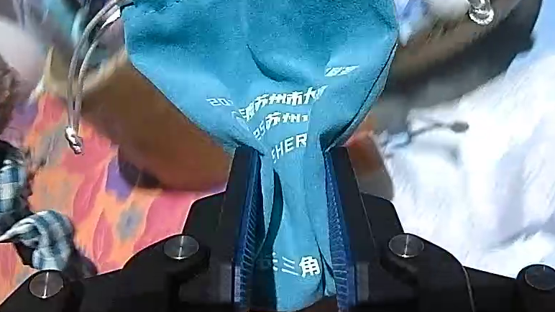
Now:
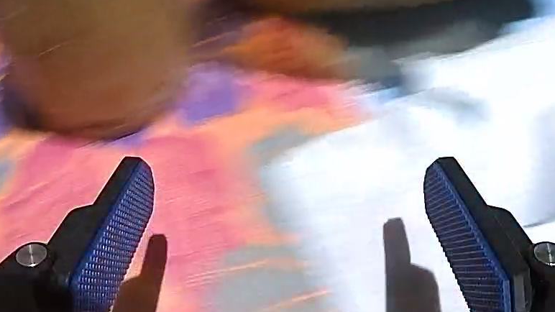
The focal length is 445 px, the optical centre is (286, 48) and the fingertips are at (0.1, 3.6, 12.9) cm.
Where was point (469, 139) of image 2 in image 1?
[450, 179]
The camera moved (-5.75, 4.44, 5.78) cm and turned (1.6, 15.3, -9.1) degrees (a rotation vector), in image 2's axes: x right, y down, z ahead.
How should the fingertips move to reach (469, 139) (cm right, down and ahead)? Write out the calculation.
In image 1: (450, 179)
Lens distortion: significant, but it mostly cancels in the depth
Corrected for the turn = (450, 179) rotated by (-1.6, -15.3, 9.1) degrees = (303, 199)
Parallax in x = 303 - 469 = -166 px
Pixels from centre = 303 - 286 = 17 px
Depth = (focal length * move right - pixels from centre * move ahead) / parallax = (445 * (-5.75) - 17 * 5.78) / (-166) = (-2558.75 - 98.26) / (-166) = -2657.01 / (-166) = 16.0 cm
Right of the camera: about 7.1 cm
Down from the camera: about 3.5 cm
From the fingertips = (right, down, depth) - fingertips = (7.1, 3.5, 16.0) - (0.1, 3.6, 12.9) = (7.0, -0.1, 3.1) cm
Is that point where the fingertips would close? no
